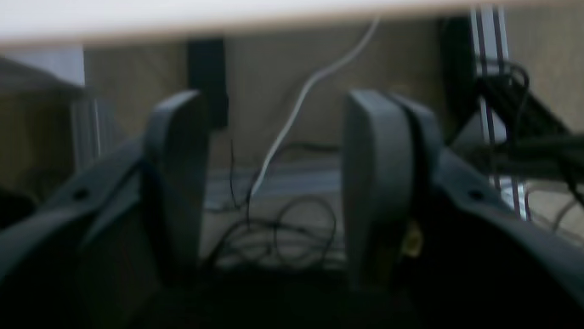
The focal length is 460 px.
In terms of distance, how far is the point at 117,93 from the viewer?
89.8cm

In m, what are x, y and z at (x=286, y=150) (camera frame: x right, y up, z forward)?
(-0.013, 0.030, 0.955)

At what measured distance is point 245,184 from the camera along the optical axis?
970mm

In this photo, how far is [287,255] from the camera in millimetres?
957

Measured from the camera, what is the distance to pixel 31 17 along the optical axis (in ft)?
0.698

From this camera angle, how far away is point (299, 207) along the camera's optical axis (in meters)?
0.954

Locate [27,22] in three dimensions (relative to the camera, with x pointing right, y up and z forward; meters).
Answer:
(-0.125, 0.067, 0.213)

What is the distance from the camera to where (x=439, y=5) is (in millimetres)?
187

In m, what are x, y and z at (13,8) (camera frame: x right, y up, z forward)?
(-0.132, 0.074, 0.214)

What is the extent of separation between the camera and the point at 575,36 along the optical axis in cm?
90.1

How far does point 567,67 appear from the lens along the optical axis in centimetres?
90.4

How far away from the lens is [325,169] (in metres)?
0.943
